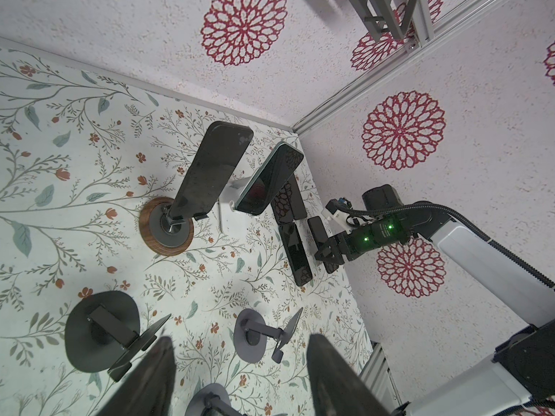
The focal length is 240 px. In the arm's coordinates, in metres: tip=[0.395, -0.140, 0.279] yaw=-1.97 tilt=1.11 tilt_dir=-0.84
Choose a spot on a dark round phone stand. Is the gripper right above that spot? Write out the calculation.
Dark round phone stand: at (104, 340)
Spot straight below the gripper: (81, 348)
Gap right in the image ≈ 0.021 m
Gap up in the image ≈ 0.007 m
Image right, in the arm's axes = (cos(yaw), sin(yaw)) = (cos(-1.97), sin(-1.97)) = (-0.389, -0.921)
Image up, in the arm's axes = (-sin(yaw), cos(yaw)) = (0.921, -0.389)
Move = gap right · image right + gap up · image up = 0.021 · (-0.389, -0.921) + 0.007 · (0.921, -0.389) = (-0.002, -0.022) m
Target = tip + move = (0.395, -0.140) + (-0.002, -0.022) = (0.393, -0.162) m
Length of the move = √((-0.002)² + (-0.022)²) = 0.022 m
Lined up (within 0.02 m)? 0.022 ≥ 0.02, so no
